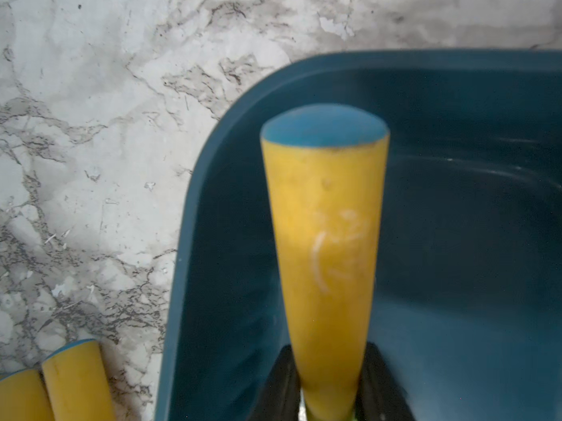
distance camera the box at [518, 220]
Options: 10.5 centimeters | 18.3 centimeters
10.5 centimeters

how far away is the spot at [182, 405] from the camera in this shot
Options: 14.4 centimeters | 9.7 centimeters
9.7 centimeters

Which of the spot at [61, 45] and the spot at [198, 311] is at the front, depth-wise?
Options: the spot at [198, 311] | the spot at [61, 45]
the spot at [198, 311]

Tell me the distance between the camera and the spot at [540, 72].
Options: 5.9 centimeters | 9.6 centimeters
5.9 centimeters

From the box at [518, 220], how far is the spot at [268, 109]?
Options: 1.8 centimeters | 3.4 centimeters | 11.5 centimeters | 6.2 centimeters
11.5 centimeters

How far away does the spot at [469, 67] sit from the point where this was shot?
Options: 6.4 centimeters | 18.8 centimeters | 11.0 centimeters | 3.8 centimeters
6.4 centimeters

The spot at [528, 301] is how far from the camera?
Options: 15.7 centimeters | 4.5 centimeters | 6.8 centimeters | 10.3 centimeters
10.3 centimeters

